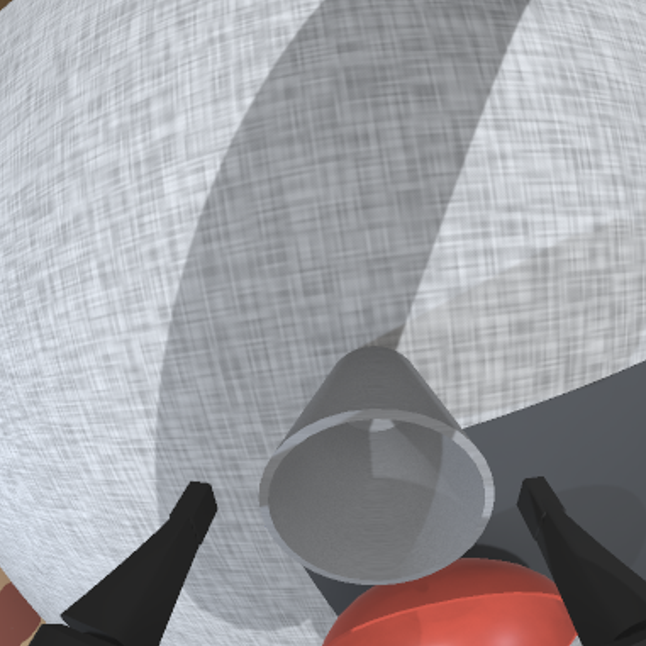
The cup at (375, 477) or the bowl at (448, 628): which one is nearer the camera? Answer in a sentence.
The cup is nearer.

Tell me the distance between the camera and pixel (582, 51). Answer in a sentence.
Pixel (582, 51) sits about 0.137 meters away.

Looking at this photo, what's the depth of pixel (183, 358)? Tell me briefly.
0.207 meters from the camera.

